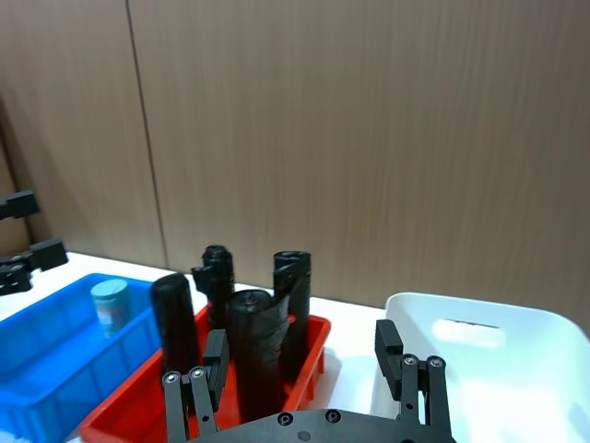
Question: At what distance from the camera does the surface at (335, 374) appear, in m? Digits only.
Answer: 0.482

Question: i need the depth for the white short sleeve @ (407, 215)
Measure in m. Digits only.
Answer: Not in this picture

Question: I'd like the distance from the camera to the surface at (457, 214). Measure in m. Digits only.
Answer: 0.529

